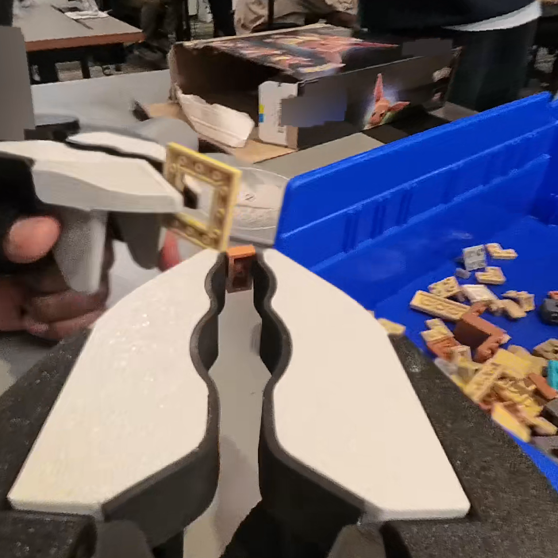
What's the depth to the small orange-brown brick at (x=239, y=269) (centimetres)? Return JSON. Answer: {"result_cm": 13.7}
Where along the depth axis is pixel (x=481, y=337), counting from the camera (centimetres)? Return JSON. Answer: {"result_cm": 26.8}
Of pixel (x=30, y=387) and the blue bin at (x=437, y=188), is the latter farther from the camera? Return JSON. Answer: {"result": true}
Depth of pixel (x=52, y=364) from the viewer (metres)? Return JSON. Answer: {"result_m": 0.082}
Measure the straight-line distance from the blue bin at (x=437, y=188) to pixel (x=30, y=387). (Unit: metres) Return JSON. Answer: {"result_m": 0.272}
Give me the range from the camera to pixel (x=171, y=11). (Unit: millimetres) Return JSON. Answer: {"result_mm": 4226}
